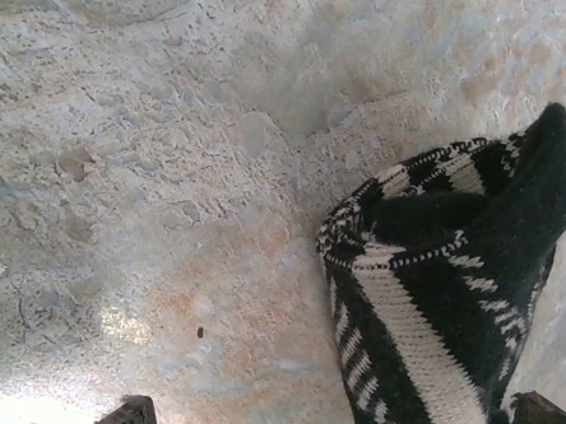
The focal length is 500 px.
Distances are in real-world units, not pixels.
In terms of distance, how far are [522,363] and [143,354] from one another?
170 millimetres

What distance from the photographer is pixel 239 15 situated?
0.113 meters

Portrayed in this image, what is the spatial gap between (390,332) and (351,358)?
2.5 cm

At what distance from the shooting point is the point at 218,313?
127mm

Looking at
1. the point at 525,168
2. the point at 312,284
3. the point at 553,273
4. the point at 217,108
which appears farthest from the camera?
the point at 553,273

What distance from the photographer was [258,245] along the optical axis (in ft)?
0.421

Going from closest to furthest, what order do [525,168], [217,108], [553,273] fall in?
[525,168] < [217,108] < [553,273]

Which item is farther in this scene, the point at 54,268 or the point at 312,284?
the point at 312,284

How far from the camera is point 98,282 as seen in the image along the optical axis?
11.1 centimetres

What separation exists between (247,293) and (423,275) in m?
0.051

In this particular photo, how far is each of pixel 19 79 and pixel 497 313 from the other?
101mm

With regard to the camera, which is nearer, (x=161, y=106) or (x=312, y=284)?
(x=161, y=106)

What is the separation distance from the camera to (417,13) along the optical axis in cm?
13.6

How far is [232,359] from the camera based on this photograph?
0.435ft

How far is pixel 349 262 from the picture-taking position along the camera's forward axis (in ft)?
0.352

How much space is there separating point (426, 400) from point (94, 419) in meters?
0.078

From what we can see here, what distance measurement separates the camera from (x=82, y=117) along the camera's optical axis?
4.03 inches

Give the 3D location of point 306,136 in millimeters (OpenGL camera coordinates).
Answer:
(6, 19, -128)

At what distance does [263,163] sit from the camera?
0.124 metres

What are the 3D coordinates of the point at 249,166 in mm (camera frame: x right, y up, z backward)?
(-8, 11, -122)

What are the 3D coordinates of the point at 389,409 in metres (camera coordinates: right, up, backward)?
(0.027, -0.050, -0.121)

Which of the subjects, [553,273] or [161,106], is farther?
[553,273]

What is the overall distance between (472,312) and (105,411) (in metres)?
0.086
